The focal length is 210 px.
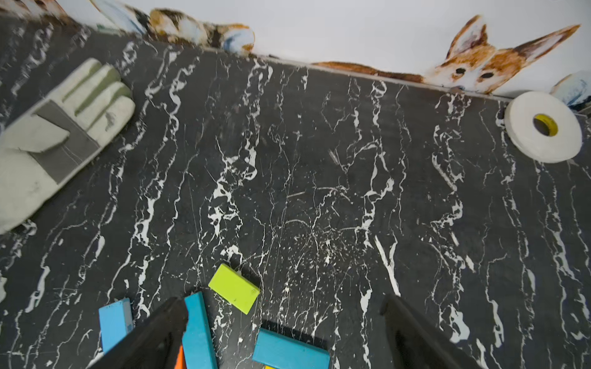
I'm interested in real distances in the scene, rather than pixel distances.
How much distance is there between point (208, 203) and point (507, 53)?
1.678 feet

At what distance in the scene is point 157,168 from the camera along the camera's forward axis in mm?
308

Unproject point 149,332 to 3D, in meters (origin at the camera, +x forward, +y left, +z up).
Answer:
(0.066, 0.048, -0.045)

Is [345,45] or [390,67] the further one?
[390,67]

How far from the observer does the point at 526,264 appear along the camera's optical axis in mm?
317

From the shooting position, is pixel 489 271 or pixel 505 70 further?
pixel 505 70

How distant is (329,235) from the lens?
0.302 metres

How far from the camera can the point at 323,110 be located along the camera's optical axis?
1.182 feet

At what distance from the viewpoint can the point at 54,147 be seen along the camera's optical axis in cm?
29.8

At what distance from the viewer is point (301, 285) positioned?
282 mm

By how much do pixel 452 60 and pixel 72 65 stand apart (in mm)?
651

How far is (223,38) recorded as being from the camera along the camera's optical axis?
388 millimetres

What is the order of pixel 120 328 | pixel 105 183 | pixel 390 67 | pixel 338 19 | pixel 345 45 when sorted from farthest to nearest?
1. pixel 390 67
2. pixel 345 45
3. pixel 338 19
4. pixel 105 183
5. pixel 120 328

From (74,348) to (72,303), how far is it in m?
0.049

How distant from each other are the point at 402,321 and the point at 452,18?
400 mm

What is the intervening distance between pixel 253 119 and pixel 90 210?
26.7cm

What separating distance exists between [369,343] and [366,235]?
12.7cm

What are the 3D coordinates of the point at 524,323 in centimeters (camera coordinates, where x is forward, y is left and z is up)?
(29.4, -30.6, -17.5)

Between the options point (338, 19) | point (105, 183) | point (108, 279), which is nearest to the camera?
point (108, 279)

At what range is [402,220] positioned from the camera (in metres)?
0.319

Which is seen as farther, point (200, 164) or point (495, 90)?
point (495, 90)

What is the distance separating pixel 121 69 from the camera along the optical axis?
13.78 inches

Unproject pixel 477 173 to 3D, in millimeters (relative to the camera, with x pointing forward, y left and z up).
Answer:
(351, -291, 16)
